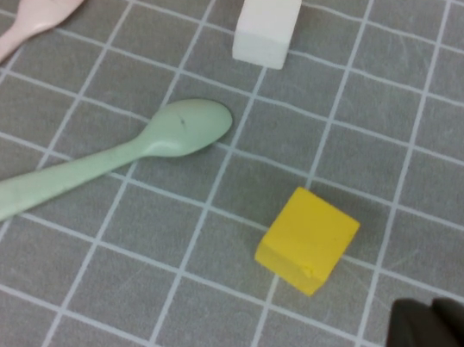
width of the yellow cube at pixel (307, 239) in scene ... 0.034 metres
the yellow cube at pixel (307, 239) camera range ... 0.247 metres
